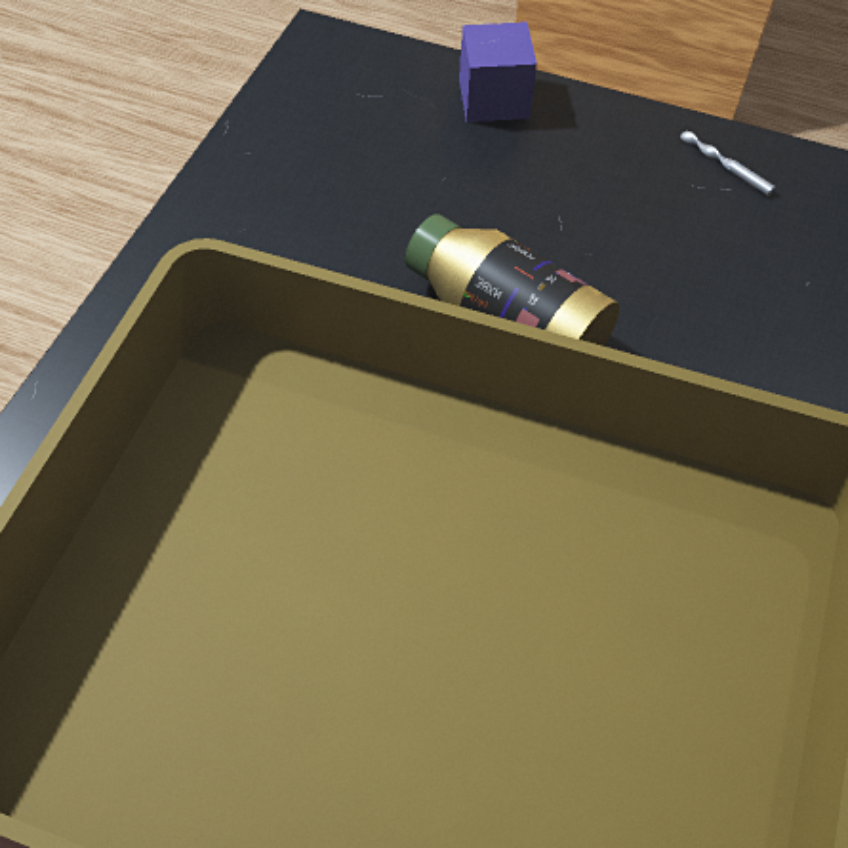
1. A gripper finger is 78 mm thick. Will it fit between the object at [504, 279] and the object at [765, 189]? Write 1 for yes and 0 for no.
1
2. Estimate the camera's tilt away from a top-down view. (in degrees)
34
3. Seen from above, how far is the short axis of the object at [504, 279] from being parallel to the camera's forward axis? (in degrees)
40
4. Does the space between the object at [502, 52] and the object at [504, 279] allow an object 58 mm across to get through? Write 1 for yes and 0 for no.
1
